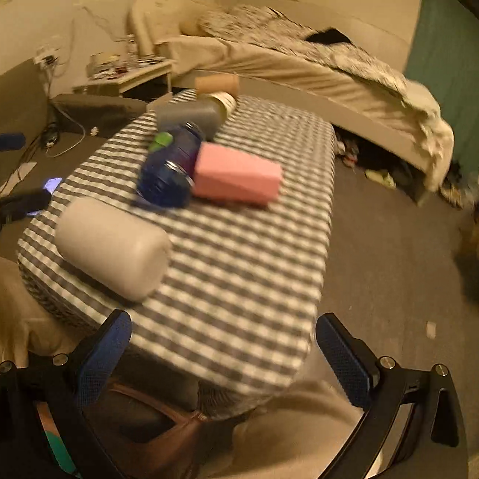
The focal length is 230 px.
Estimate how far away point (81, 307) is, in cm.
19.2
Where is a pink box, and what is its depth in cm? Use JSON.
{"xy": [225, 173], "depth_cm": 23.6}
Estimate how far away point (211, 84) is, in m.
0.374
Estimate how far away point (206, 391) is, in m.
0.286
